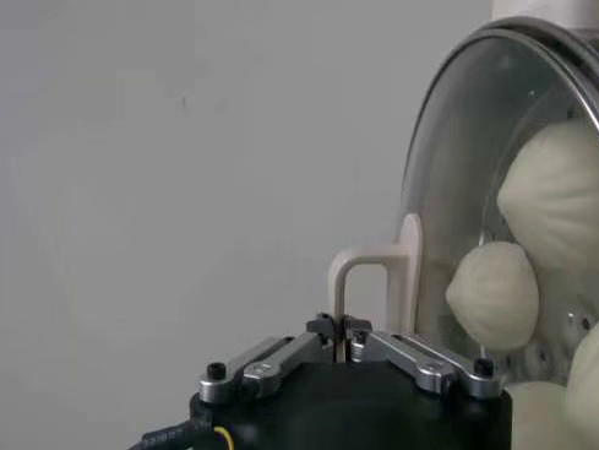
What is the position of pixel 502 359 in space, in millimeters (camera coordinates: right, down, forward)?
(147, 97, 281)

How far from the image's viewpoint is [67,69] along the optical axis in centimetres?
51.1

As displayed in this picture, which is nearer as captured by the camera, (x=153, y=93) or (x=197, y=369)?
(x=153, y=93)

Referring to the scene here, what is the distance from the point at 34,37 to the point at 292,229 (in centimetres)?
39.6

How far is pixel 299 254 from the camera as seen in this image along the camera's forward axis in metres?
0.530

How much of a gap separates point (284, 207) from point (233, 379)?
37.8cm

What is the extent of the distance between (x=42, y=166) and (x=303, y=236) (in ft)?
1.133

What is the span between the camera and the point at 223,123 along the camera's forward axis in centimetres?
50.9

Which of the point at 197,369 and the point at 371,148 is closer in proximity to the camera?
the point at 371,148

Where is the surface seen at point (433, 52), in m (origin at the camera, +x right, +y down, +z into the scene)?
(0.165, -0.212, 0.489)

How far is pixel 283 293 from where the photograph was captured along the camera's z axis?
1.762 ft

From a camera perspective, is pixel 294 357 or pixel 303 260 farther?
pixel 303 260

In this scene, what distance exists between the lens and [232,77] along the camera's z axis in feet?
1.644

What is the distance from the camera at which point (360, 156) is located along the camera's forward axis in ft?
1.673

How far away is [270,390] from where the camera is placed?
0.151m

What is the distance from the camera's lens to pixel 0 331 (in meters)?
0.551

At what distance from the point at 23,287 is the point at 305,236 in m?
0.380
